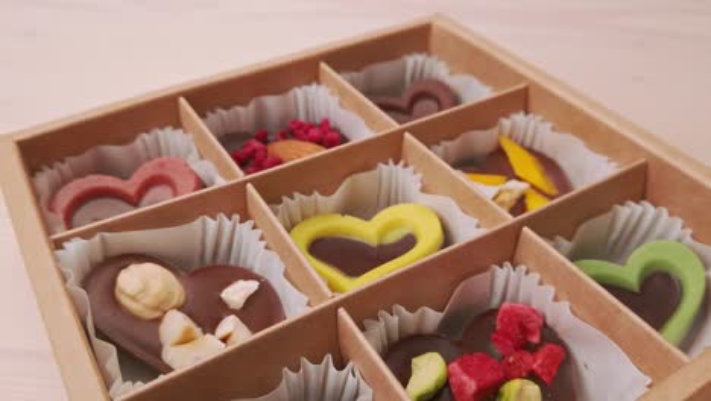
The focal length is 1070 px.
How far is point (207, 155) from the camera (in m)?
0.30
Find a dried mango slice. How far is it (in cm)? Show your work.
Pixel: (527, 166)
Edge pixels: (499, 135), (555, 195)
Size in pixels = √((555 − 499)² + (195 − 135)²) = 82 px
True size ≈ 2.4 cm
Depth = focal length × true size / size in pixels = 1070 × 2.4 / 82 = 31.3 cm
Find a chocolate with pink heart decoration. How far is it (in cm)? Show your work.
Pixel: (123, 192)
Edge pixels: (50, 210), (195, 173)
Size in pixels = √((195 − 50)² + (210 − 173)²) = 150 px
True size ≈ 4.1 cm
Depth = focal length × true size / size in pixels = 1070 × 4.1 / 150 = 29.2 cm
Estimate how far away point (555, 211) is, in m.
0.28
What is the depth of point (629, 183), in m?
0.29
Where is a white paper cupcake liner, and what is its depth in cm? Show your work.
Pixel: (176, 254)
Edge pixels: (76, 306), (265, 245)
Size in pixels = √((265 − 76)² + (306 − 245)²) = 199 px
True size ≈ 5.2 cm
Depth = focal length × true size / size in pixels = 1070 × 5.2 / 199 = 28.0 cm
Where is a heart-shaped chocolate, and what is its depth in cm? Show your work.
Pixel: (192, 306)
Edge pixels: (91, 309), (280, 299)
Size in pixels = √((280 − 91)² + (309 − 299)²) = 189 px
True size ≈ 4.6 cm
Depth = focal length × true size / size in pixels = 1070 × 4.6 / 189 = 26.0 cm
